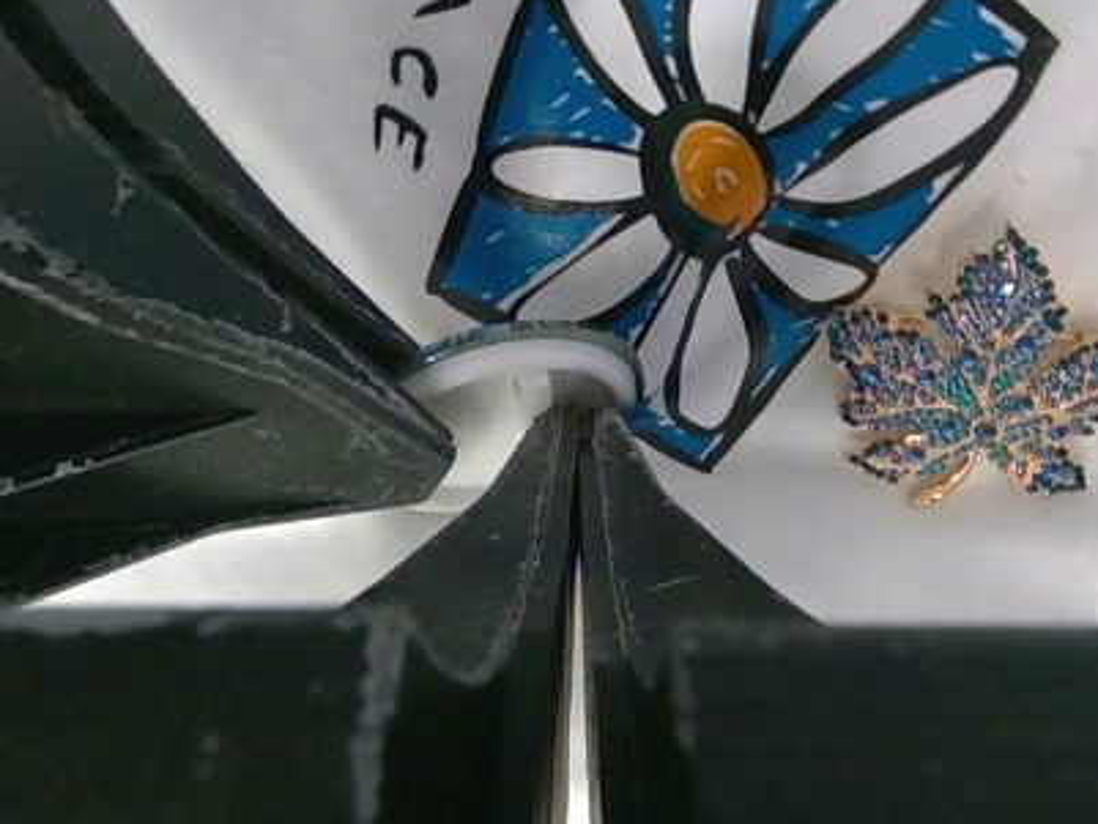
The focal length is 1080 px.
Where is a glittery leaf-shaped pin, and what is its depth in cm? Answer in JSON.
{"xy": [987, 379], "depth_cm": 14.4}
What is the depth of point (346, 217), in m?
0.162
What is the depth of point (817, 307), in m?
0.146
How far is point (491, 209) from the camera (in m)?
0.156
